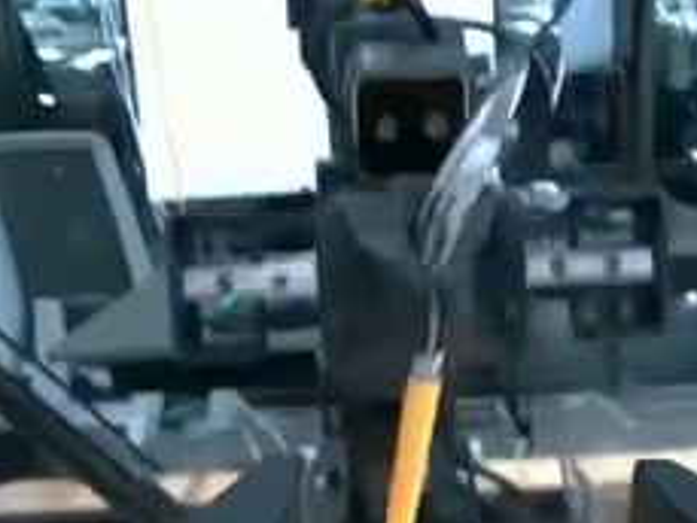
> Camera-to-spot at (25, 25) range?
371 cm.
> In this picture, how far from the camera is the spot at (74, 110)?
369 cm.
> Along the viewing direction, how far away is the spot at (388, 272)?
34 cm.
> The spot at (53, 31) is it farther from camera than the spot at (117, 314)?
Yep.
> The spot at (83, 65) or the spot at (372, 472), which one's closer?
The spot at (372, 472).
